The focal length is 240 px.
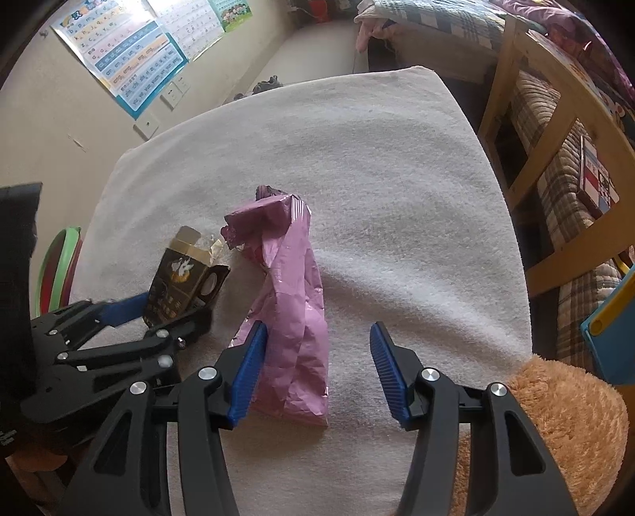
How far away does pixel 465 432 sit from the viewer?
0.331 ft

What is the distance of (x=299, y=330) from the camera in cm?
10.8

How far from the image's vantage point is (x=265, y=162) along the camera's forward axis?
19.7 cm

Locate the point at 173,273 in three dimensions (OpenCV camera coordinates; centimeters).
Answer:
(-10.2, 0.4, 15.1)

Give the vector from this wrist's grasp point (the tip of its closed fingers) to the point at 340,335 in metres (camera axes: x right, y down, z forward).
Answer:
(0.012, 0.003, 0.011)

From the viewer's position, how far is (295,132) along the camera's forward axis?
0.202 meters

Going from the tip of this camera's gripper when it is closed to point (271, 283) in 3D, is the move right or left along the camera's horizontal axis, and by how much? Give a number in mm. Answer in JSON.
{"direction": "left", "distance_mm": 23}

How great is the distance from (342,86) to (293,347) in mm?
262

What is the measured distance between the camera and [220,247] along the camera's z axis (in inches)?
6.95

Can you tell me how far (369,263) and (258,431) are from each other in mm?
132

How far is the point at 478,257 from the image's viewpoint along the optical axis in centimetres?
13.2

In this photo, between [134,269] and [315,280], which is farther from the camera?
[134,269]

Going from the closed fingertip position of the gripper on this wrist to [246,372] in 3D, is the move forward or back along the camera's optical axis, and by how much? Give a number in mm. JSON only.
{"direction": "back", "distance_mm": 48}

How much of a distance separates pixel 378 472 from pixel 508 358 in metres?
0.106

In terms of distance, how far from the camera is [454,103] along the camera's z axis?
17.6 centimetres

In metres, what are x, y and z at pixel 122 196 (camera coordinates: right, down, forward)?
(-0.280, -0.103, 0.256)

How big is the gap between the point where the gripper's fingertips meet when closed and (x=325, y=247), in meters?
0.058

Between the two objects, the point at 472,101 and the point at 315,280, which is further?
the point at 472,101

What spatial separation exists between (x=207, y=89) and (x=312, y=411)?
3.988 feet

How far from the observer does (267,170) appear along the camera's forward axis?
0.635 ft

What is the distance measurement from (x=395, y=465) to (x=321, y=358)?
8.7cm

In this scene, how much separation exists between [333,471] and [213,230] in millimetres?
198

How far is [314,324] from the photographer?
11.6 cm

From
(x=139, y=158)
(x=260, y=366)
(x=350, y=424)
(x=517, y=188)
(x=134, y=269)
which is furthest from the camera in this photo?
(x=517, y=188)

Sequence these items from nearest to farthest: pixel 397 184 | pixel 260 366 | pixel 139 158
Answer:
1. pixel 260 366
2. pixel 397 184
3. pixel 139 158

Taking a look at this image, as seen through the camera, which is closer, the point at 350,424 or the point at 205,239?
the point at 350,424

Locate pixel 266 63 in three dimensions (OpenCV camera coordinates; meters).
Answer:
(-0.334, -1.315, 1.135)
